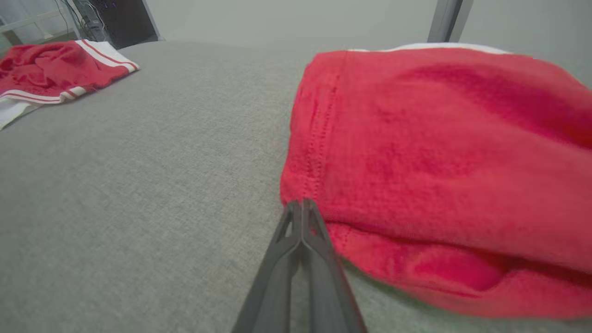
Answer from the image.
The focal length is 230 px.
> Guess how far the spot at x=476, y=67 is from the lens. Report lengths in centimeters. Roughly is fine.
10cm, roughly.
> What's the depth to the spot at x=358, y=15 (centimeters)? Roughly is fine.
51cm from the camera.
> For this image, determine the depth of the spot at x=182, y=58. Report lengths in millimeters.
Roughly 308mm from the viewpoint.
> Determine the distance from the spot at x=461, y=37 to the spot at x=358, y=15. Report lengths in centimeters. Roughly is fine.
They're about 22cm apart.
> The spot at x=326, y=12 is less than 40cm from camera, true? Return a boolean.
false
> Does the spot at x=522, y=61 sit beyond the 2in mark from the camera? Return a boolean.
true
